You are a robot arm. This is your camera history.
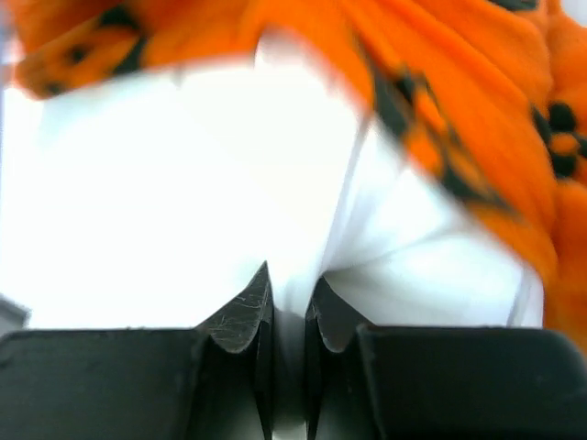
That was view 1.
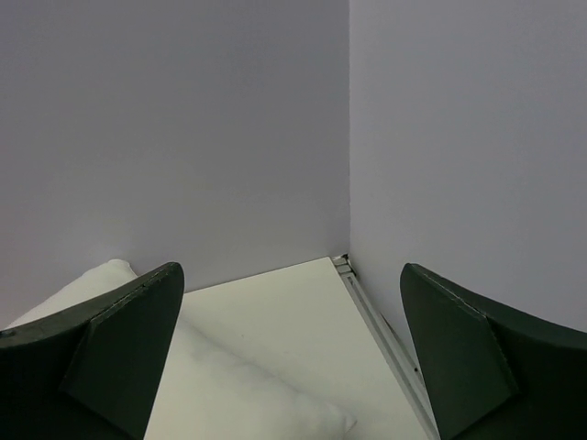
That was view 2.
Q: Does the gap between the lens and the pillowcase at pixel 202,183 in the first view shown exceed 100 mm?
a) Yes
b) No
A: a
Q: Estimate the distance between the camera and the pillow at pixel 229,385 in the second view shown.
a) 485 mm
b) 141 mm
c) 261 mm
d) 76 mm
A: a
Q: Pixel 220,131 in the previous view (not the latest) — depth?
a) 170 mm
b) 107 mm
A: a
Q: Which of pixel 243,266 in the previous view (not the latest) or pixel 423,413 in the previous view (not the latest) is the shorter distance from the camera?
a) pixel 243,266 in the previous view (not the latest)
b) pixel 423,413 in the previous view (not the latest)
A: b
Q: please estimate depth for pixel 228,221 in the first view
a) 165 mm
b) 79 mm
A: a
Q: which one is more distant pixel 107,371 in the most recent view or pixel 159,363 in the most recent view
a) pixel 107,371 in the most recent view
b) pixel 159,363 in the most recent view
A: b
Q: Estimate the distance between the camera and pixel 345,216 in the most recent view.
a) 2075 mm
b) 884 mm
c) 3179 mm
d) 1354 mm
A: b
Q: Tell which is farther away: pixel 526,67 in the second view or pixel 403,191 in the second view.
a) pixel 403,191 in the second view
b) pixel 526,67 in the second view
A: a
